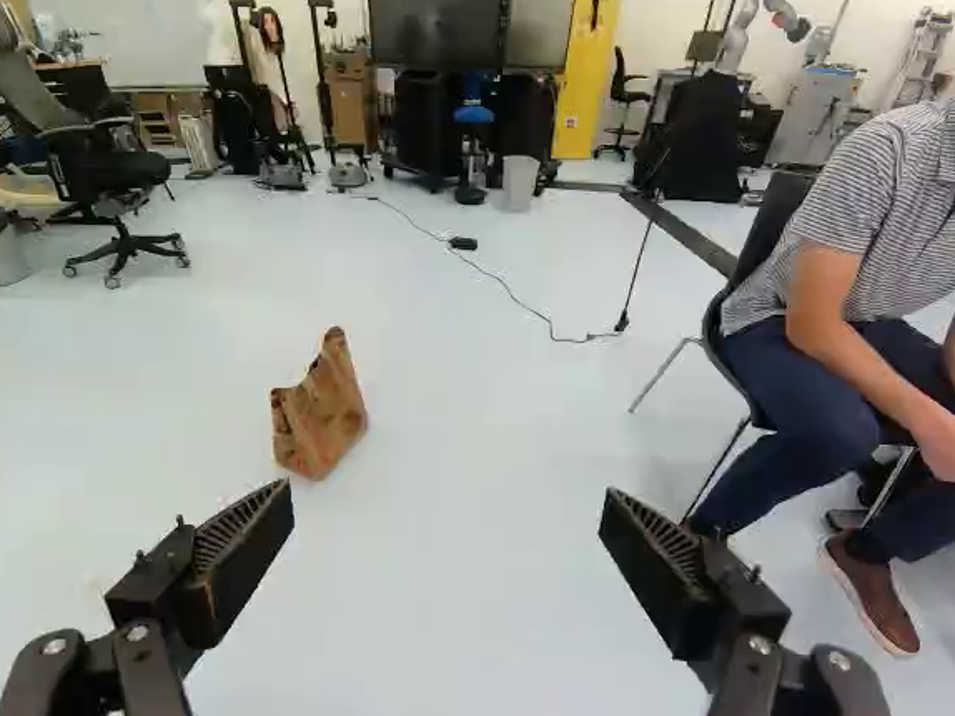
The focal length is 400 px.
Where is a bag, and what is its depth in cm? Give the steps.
Pixel: (320, 408)
Opposite edges: (274, 460), (355, 372)
Size in pixels = sqrt((355 - 274)^2 + (460 - 372)^2) = 120 px
Physical size ≈ 38.7 cm
Distance from the camera = focal length * physical size / size in pixels = 400 * 38.7 / 120 = 129.0 cm
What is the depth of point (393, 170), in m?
4.767
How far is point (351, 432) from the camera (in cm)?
136.4
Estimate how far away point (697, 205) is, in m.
3.916
